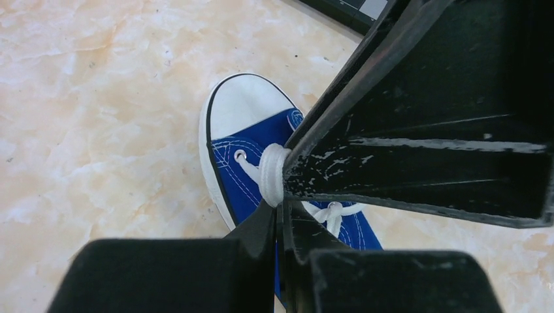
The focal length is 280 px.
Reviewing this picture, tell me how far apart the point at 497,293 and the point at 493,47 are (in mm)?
251

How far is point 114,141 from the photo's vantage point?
229mm

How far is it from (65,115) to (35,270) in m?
0.120

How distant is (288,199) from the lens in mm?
107

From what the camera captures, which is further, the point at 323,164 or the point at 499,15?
the point at 323,164

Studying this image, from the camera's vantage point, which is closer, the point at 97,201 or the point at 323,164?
the point at 323,164

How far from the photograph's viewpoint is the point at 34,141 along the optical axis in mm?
220

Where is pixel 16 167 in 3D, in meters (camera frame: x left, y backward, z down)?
(0.200, -0.210, 0.009)

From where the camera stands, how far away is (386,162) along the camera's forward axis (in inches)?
3.38

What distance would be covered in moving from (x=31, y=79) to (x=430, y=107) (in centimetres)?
30.7

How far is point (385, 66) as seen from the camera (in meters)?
0.066

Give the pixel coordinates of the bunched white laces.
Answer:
(272, 175)

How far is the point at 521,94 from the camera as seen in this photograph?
0.066m

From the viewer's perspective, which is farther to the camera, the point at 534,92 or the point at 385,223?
the point at 385,223

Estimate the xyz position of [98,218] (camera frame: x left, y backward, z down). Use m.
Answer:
(0.135, -0.206, 0.046)

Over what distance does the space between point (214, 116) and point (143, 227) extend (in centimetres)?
9.8

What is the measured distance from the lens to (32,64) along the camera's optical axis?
24.5 centimetres

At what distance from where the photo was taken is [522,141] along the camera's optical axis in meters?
0.066
